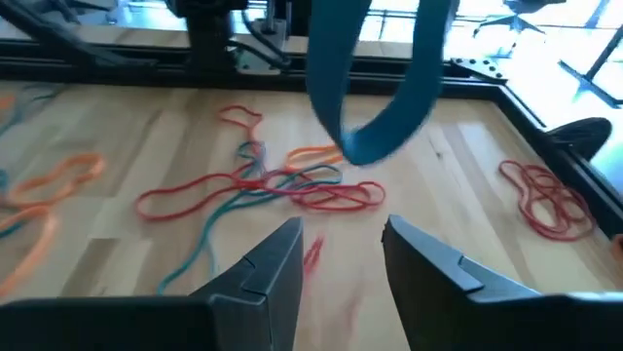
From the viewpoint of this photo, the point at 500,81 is 0.411 m away.
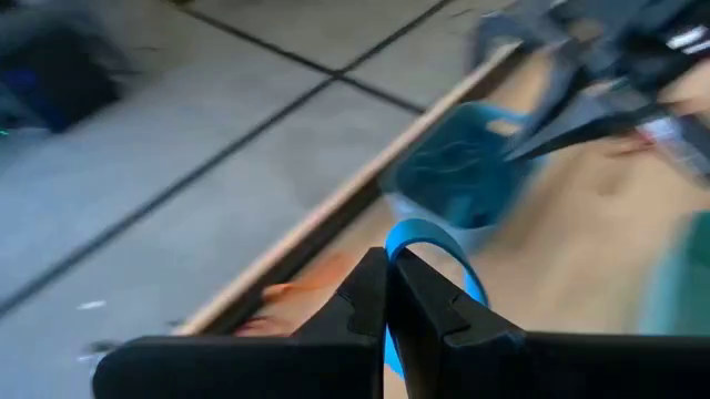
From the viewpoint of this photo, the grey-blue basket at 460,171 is 0.358 m away.
